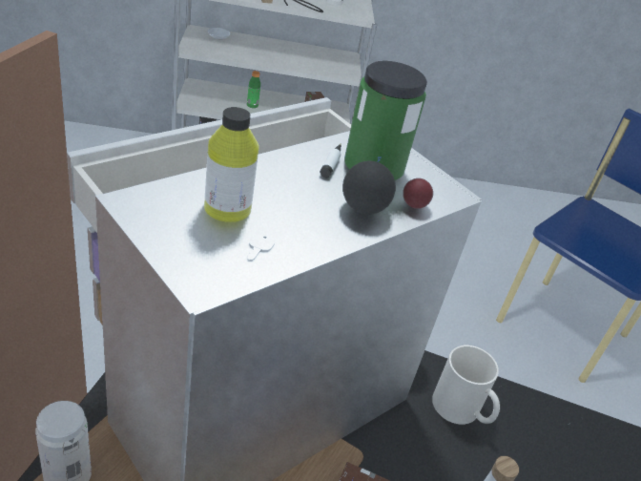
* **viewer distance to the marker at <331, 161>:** 0.908 m
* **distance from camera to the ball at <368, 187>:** 0.808 m
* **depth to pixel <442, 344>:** 2.532 m
